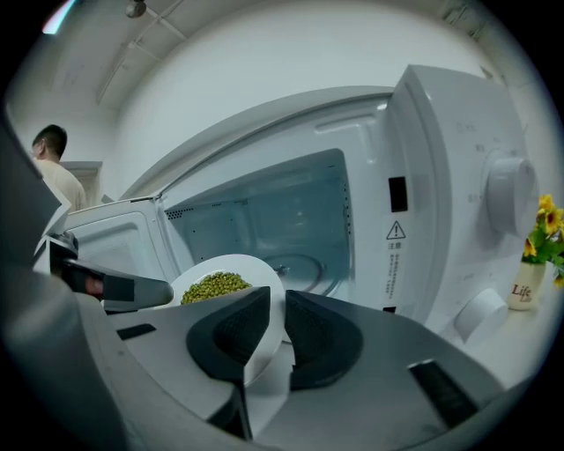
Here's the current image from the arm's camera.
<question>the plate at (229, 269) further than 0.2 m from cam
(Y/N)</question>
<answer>N</answer>
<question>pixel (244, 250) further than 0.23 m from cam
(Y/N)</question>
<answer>Y</answer>
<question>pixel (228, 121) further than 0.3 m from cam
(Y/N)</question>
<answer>Y</answer>
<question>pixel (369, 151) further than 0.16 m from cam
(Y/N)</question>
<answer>N</answer>
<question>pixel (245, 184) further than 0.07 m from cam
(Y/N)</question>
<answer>Y</answer>
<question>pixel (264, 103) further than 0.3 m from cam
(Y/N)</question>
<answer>Y</answer>
